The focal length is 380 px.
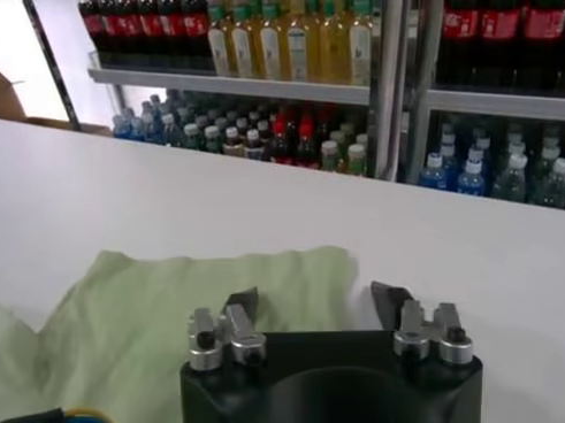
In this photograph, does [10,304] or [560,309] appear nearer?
[560,309]

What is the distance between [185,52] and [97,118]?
5.312ft

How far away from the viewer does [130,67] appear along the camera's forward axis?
44.50 inches

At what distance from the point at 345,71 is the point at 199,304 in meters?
0.73

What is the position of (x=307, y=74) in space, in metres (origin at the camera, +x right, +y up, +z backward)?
(0.059, 0.315, -0.878)

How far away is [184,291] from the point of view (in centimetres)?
24.5

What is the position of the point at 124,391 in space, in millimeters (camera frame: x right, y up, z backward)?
(-76, -87, -188)

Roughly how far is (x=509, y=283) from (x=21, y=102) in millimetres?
3131

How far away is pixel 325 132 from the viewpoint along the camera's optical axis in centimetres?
98.3

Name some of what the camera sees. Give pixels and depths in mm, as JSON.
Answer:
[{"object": "cloth", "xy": [168, 310], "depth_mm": 232}]

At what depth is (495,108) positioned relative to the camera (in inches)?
27.74

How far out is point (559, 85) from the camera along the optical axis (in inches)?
26.23

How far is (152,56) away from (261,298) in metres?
1.03

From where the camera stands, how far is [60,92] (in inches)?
45.96

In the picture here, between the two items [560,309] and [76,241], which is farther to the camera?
[76,241]

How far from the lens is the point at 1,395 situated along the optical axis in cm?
19.1

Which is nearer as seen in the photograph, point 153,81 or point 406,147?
point 406,147

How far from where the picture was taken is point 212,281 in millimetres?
251
